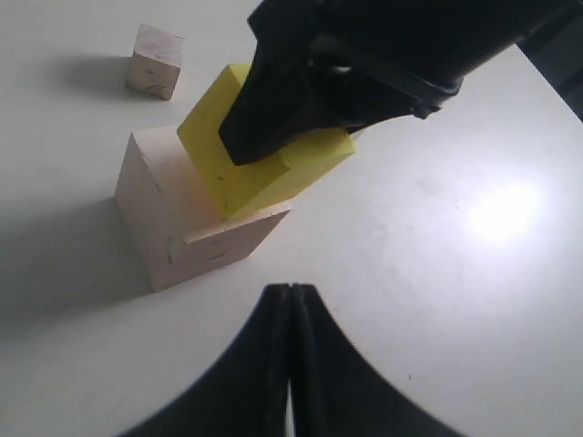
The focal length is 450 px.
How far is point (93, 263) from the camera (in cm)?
30.0
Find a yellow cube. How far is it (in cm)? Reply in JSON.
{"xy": [243, 188], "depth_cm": 22.7}
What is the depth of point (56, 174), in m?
0.321
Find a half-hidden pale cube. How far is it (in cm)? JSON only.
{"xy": [183, 238], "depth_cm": 24.9}
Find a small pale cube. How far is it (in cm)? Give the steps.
Pixel: (157, 59)
Opposite edges: (147, 92), (164, 31)
Size in pixels = √((164 − 147)² + (92 − 31)²) = 63 px
True size ≈ 5.3 cm
Distance from the camera = focal length × true size ÷ size in pixels = 450 × 5.3 ÷ 63 = 37.9 cm
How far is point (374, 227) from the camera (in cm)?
43.3
